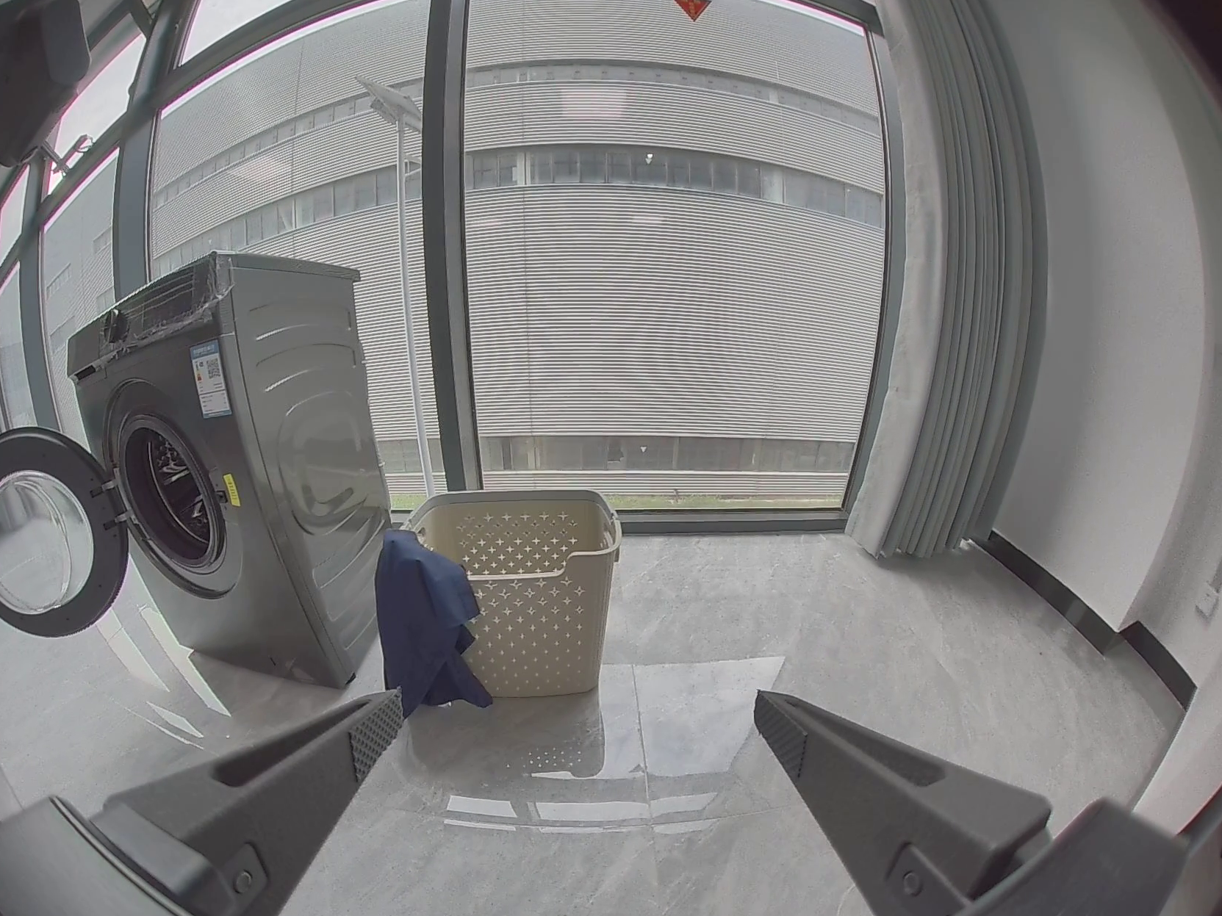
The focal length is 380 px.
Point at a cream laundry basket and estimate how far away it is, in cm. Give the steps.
Pixel: (540, 557)
Edge pixels: (513, 491), (518, 696)
Size in the image = √((518 − 513)² + (696 − 491)²) = 205 px
Actual size ≈ 41.8 cm
Distance from the camera = focal length × actual size ÷ size in the image = 380 × 41.8 ÷ 205 = 77.5 cm
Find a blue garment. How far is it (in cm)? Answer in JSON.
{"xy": [428, 599], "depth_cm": 54.1}
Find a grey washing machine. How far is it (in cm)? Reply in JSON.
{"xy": [270, 588], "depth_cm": 57.1}
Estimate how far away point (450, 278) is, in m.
0.94
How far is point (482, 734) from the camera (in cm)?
63.9
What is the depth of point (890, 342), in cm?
103.2
